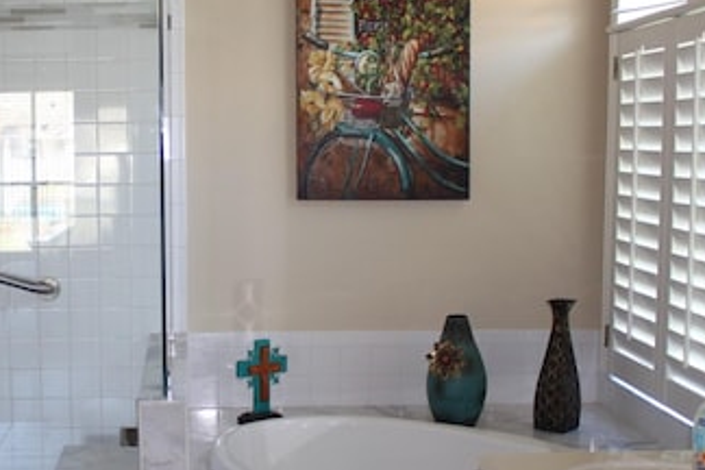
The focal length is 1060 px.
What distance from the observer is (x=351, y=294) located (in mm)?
3758

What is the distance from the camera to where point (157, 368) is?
10.5 ft

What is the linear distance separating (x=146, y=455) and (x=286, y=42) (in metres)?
1.51

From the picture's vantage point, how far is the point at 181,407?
3.00 metres

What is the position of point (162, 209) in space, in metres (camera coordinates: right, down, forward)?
(-0.64, -0.08, 3.51)

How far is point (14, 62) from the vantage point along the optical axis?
11.8 ft

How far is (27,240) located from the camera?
365cm

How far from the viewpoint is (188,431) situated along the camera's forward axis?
10.0 ft

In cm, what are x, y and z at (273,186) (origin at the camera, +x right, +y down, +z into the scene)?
(-28, -17, 368)

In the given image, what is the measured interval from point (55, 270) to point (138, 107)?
2.14 feet

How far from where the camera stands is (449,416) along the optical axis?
3.55 meters

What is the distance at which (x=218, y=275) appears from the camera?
145 inches

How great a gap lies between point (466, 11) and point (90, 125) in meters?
1.35

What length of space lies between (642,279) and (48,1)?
2.18 metres

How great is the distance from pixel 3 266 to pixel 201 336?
29.4 inches

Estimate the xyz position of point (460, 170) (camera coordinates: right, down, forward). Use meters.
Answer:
(0.36, -0.22, 3.72)

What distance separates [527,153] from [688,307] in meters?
0.87

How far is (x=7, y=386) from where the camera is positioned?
3633 millimetres
